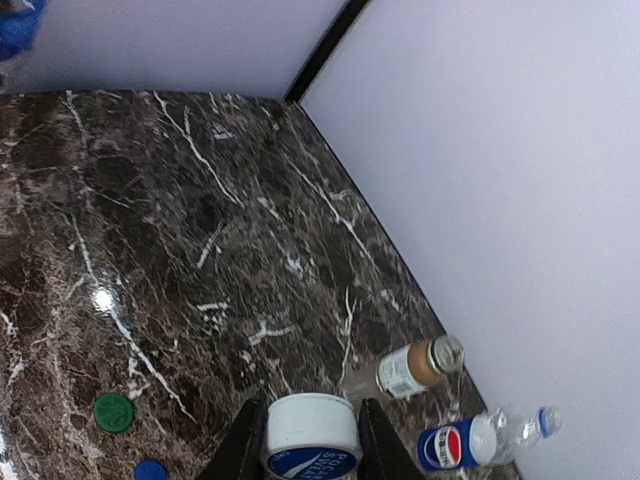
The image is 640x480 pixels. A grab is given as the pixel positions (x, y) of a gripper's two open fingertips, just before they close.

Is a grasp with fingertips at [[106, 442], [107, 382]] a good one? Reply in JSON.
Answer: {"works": true}

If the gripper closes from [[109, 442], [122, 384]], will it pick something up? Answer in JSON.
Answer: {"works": true}

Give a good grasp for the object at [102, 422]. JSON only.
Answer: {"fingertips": [[82, 409], [144, 415]]}

